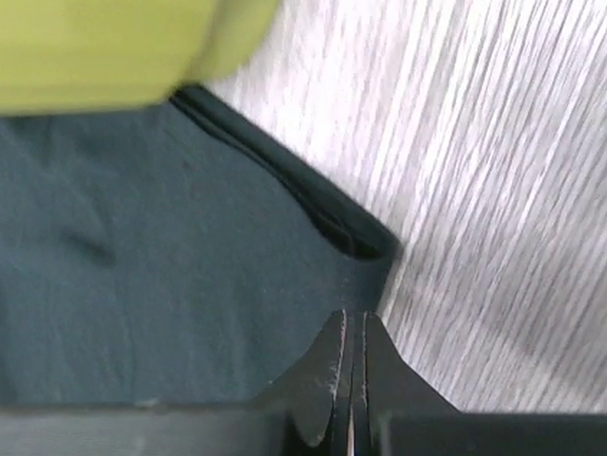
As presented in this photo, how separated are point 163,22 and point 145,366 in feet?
0.674

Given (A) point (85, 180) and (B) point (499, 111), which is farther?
(A) point (85, 180)

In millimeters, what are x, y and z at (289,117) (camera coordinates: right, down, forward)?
(-4, -37, 194)

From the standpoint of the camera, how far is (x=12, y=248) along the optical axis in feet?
1.434

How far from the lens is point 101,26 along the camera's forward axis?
15.0 cm

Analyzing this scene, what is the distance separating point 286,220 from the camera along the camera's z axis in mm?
200

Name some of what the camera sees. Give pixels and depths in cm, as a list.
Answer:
- olive-green plastic tub [76, 5]: 14.2 cm

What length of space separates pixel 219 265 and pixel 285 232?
4.9 centimetres

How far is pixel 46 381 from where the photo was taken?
1.480ft

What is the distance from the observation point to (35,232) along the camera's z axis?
1.301 ft

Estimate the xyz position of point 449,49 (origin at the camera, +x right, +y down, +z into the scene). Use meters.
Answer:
(0.038, -0.046, 0.144)

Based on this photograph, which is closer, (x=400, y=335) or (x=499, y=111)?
(x=499, y=111)

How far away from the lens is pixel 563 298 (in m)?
0.129

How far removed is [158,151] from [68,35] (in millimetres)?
112

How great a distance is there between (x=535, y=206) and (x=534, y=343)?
35 mm

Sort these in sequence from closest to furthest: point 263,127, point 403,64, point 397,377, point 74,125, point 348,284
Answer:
point 397,377 → point 403,64 → point 348,284 → point 263,127 → point 74,125

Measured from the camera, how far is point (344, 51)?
6.76 inches

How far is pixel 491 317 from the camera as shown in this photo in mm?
145
